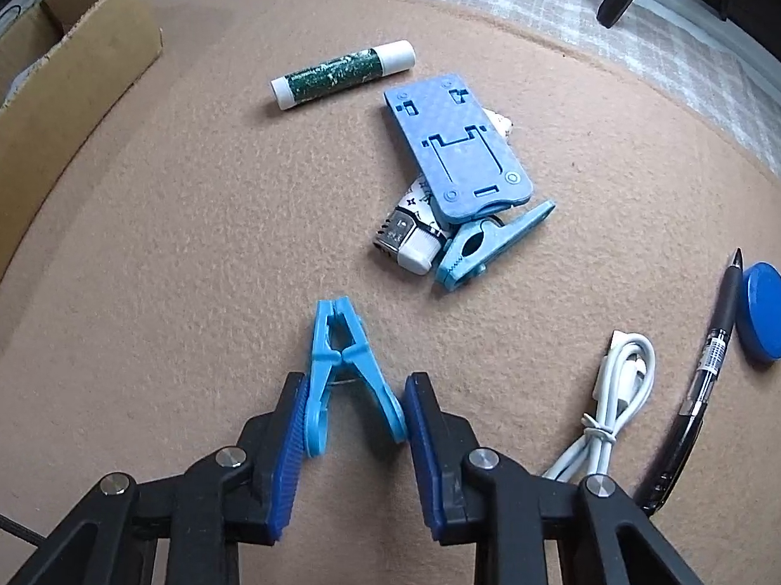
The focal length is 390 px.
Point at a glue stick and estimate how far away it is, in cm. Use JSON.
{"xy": [370, 64], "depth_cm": 16.6}
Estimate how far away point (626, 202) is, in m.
0.146
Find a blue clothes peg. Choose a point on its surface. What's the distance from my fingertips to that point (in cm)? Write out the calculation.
Where the fingertips would meet: at (359, 390), depth: about 12.9 cm
Blue clothes peg: at (479, 239), depth: about 13.5 cm
Ahead = object depth - fingertip depth = 13.5 - 12.9 = 0.6 cm
Right of the fingertips: about 4.3 cm
Down from the fingertips: about -5.2 cm
Distance = sqrt(ahead^2 + right^2 + down^2) = sqrt(0.6^2 + 4.3^2 + (-5.2)^2) = 6.8 cm
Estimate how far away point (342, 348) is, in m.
0.131
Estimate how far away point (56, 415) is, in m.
0.135
